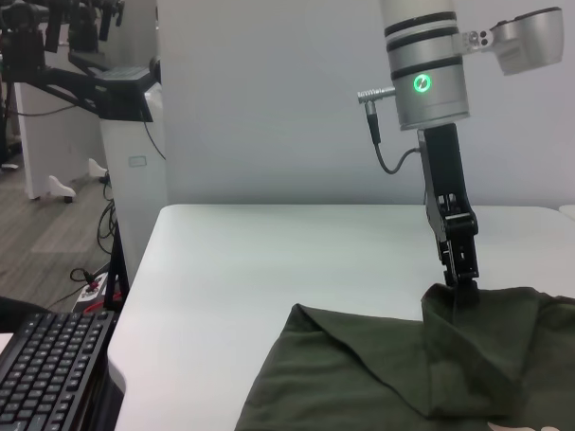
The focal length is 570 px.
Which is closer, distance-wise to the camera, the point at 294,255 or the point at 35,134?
the point at 294,255

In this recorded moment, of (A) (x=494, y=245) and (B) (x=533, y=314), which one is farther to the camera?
(A) (x=494, y=245)

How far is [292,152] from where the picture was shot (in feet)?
2.688

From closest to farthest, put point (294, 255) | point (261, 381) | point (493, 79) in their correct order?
point (261, 381), point (294, 255), point (493, 79)

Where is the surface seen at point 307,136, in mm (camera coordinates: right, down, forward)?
(28, -112, 812)

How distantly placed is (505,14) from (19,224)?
239.1cm

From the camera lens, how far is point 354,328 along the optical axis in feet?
1.611

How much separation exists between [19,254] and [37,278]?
0.274 metres

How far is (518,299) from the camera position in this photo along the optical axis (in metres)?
0.530

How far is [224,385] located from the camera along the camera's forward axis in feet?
1.393

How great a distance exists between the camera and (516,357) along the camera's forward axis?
18.14 inches

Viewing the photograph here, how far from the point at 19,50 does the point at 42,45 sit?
2.67 inches

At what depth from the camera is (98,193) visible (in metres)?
3.064

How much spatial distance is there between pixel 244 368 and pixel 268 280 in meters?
0.155

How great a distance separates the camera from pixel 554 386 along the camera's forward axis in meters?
0.428

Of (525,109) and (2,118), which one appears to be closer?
(525,109)

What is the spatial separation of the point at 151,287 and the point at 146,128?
1.113m

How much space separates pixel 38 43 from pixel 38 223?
1.368 m

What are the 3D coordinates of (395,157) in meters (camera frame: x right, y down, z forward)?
(0.158, -0.085, 0.837)

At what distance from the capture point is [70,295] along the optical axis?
6.517ft

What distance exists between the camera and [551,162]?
33.50 inches

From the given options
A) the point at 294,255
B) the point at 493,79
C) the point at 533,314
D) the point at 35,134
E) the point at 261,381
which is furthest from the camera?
the point at 35,134

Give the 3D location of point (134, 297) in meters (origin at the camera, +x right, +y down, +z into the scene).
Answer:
(-0.145, 0.079, 0.552)
